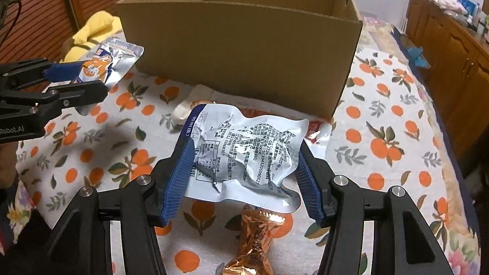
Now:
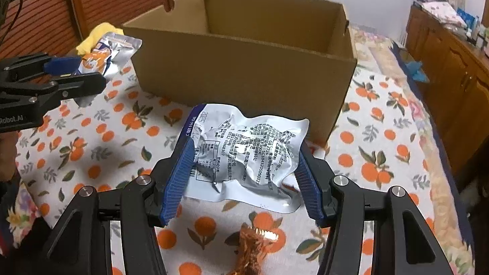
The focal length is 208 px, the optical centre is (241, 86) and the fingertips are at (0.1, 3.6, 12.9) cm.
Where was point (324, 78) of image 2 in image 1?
[328, 43]
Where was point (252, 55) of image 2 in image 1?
[251, 21]
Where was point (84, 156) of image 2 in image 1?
[77, 139]
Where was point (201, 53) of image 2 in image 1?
[197, 23]
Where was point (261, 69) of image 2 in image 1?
[261, 37]
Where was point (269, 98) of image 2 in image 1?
[270, 71]
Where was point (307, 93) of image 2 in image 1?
[311, 62]
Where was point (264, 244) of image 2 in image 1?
[269, 228]
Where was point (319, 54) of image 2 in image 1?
[322, 16]
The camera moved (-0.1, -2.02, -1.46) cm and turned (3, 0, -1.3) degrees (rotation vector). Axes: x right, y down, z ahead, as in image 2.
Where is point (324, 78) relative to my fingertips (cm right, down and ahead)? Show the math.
Same point in image 1: (328, 43)
Lens distortion: too large to triangulate
Depth ≈ 18.7 cm
Right of the camera ≈ 7.9 cm
Down from the camera ≈ -0.8 cm
Offset = (right, down, depth) - fingertips = (7.9, -0.8, 18.7) - (0.1, 3.6, 12.9) = (7.8, -4.4, 5.8) cm
Between the fingers? no
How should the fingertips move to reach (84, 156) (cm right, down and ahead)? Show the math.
Same point in image 1: (77, 139)
Lens distortion: too large to triangulate
Depth ≈ 21.7 cm
Right of the camera ≈ -22.1 cm
Down from the camera ≈ 9.8 cm
Offset = (right, down, depth) - fingertips = (-22.1, 9.8, 21.7) - (0.1, 3.6, 12.9) = (-22.2, 6.2, 8.8) cm
Between the fingers? no
